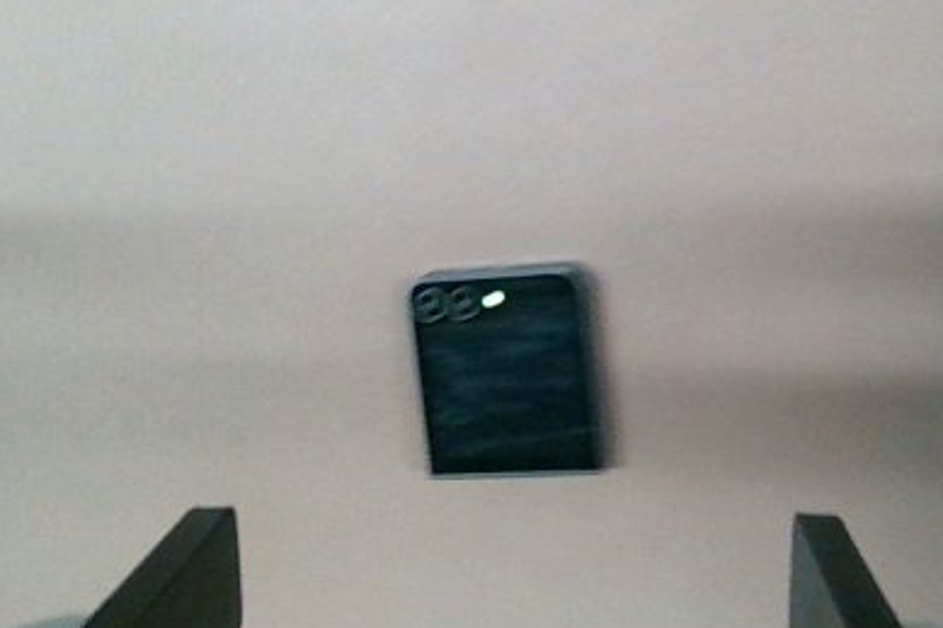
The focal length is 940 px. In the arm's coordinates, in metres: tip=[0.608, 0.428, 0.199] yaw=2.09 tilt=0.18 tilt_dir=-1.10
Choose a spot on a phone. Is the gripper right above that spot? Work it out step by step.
Phone: at (507, 350)
Going straight down, the gripper lands at: (646, 290)
Gap right in the image ≈ -0.056 m
Gap up in the image ≈ -0.026 m
Image right, in the arm's axes = (cos(yaw), sin(yaw)) = (cos(2.09), sin(2.09)) = (-0.496, 0.868)
Image up, in the arm's axes = (-sin(yaw), cos(yaw)) = (-0.868, -0.496)
Move = gap right × image right + gap up × image up = -0.056 × (-0.496, 0.868) + (-0.026) × (-0.868, -0.496) = (0.050, -0.036) m
Target = tip + move = (0.608, 0.428) + (0.050, -0.036) = (0.658, 0.392) m
Distance to move = √(0.050² + (-0.036)²) = 0.062 m
Lined up (within 0.02 m)? 0.062 ≥ 0.02, so no
